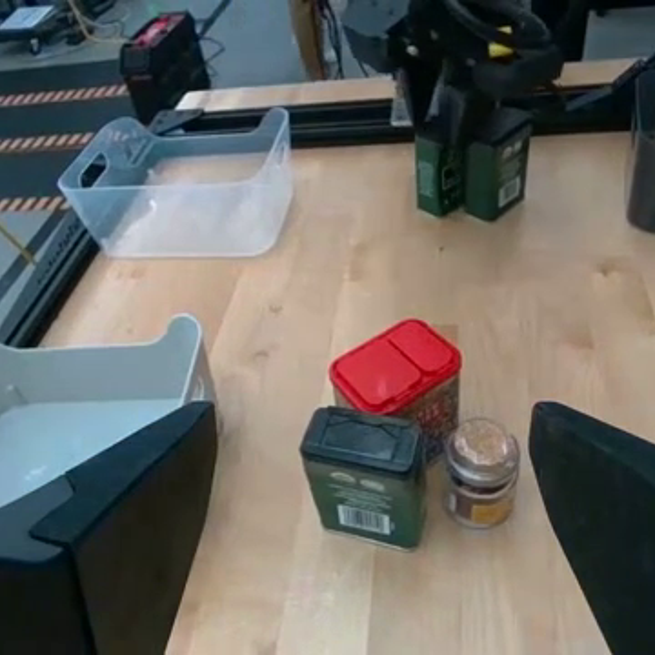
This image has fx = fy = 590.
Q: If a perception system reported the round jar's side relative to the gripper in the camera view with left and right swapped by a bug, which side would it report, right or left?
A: Left.
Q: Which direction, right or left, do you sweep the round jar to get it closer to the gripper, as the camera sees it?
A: Left.
